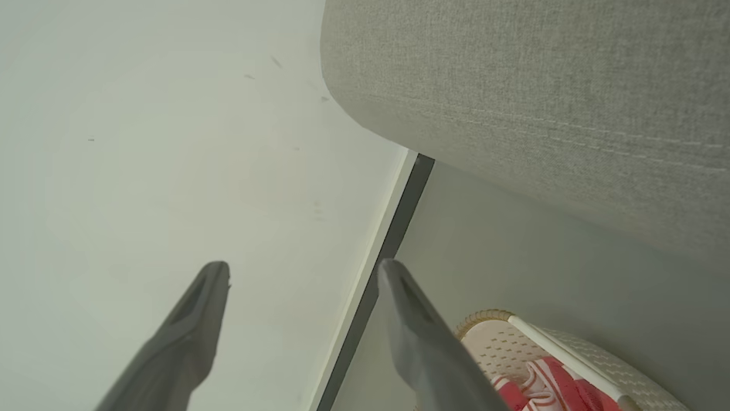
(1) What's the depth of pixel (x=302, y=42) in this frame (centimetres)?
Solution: 61.0 cm
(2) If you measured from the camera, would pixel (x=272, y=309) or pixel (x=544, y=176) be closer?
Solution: Pixel (x=544, y=176)
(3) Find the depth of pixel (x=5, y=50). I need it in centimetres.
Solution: 47.1 cm
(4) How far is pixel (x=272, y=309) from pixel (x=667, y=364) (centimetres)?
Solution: 62.6 cm
